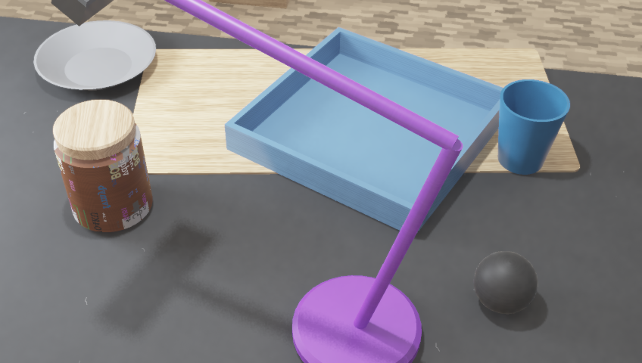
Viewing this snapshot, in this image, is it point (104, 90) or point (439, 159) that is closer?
point (439, 159)

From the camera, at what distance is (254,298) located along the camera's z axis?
0.749 metres

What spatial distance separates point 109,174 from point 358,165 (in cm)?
26.8

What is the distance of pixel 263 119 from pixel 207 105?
0.249 ft

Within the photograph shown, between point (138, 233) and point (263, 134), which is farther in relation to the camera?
point (263, 134)

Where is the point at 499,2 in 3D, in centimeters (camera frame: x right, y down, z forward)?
(59.1, -59.3, 267.4)

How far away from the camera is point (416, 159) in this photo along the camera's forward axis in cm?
88.2

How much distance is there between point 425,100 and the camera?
95.8 centimetres

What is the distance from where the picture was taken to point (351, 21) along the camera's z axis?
2582 millimetres

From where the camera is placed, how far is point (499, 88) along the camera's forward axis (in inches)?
36.28

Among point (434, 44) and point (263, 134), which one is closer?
point (263, 134)

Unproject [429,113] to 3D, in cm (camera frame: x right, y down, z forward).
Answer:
(12.7, -7.9, 94.0)

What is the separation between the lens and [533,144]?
2.731 ft

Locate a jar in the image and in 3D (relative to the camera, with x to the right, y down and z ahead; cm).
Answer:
(103, 165), at (-20.0, -1.5, 74.1)

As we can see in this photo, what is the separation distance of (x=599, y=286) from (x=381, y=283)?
9.61 inches

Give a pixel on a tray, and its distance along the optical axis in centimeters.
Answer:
(363,131), 91.5 centimeters

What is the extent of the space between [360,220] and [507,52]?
1.173 ft

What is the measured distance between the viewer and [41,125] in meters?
0.926

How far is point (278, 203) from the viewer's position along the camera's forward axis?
2.755 feet
